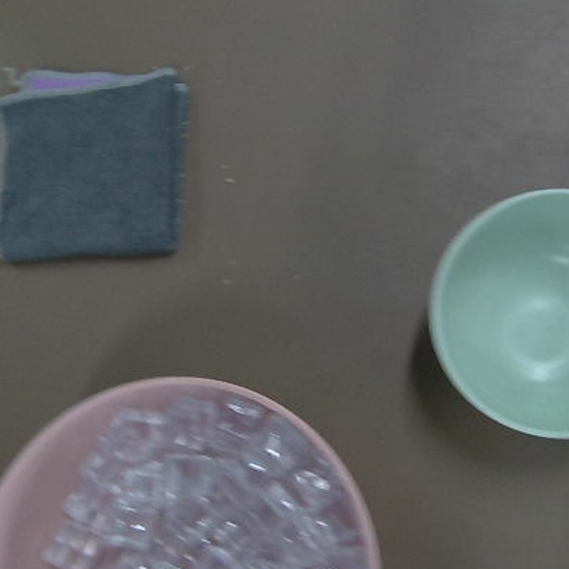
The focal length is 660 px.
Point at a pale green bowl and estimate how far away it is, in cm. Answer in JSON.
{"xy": [561, 303], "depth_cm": 40.2}
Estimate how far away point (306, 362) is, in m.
0.417
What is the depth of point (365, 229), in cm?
42.7
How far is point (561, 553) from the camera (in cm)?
38.5
